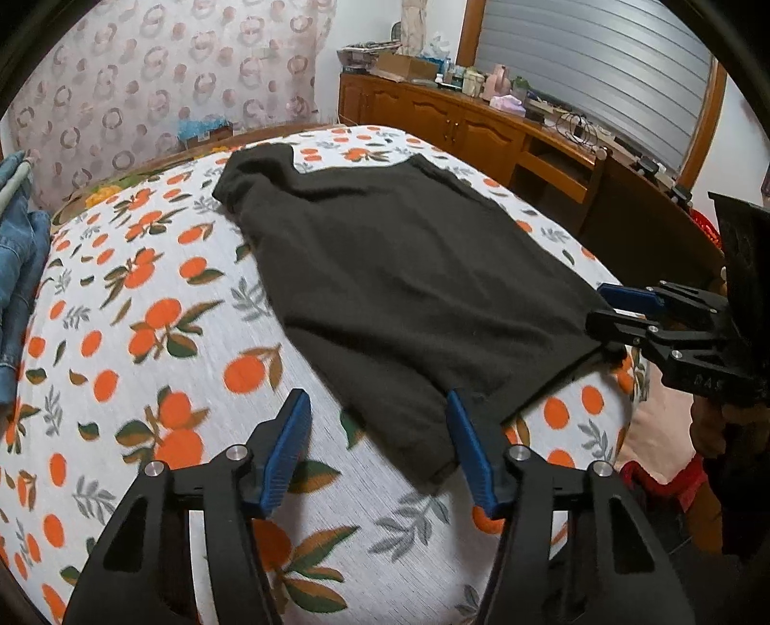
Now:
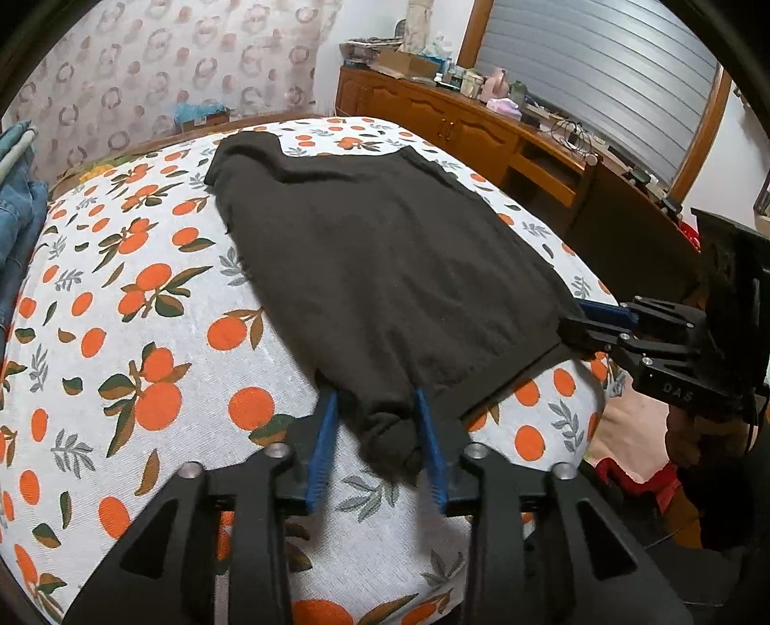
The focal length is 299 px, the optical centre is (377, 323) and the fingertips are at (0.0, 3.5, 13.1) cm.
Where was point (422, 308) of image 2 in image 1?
[451, 323]
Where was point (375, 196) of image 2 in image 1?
[391, 210]
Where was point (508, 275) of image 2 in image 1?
[534, 285]
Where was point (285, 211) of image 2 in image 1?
[297, 235]
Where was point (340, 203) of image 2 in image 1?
[354, 222]
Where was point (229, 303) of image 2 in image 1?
[244, 341]
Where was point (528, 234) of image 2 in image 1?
[547, 241]
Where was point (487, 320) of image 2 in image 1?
[519, 330]
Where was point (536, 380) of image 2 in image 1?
[567, 390]
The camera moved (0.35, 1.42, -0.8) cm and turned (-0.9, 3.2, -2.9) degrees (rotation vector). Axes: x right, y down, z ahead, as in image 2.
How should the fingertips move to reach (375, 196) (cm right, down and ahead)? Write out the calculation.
Same point in image 1: (391, 210)
Lens distortion: too large to triangulate
Estimated depth ~ 21.7 cm
Right of the camera ~ -0.1 cm
Down from the camera ~ -9.8 cm
Offset = (right, down, depth) - fingertips = (-0.1, -9.8, 21.7) - (0.0, 3.5, 13.1) = (-0.1, -13.3, 8.6) cm
Between the fingers? no
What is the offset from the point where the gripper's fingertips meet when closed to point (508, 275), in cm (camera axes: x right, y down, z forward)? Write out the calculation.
Same point in image 1: (534, 285)
Lens distortion: too large to triangulate
Estimated depth ~ 18.9 cm
Right of the camera ~ 9.0 cm
Down from the camera ~ -3.3 cm
Offset = (right, down, depth) - fingertips = (9.0, -3.3, 18.9) - (0.0, 3.5, 13.1) = (9.0, -6.8, 5.8) cm
Between the fingers? no
